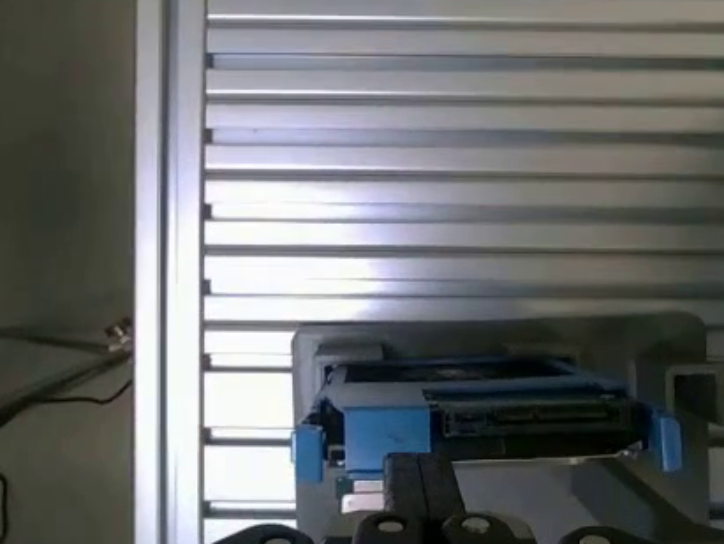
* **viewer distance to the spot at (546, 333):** 36.5 centimetres.
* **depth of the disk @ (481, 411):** 21.4 centimetres.
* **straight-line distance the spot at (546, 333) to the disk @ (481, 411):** 16.3 centimetres.
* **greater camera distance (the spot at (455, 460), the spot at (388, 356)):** The spot at (388, 356).
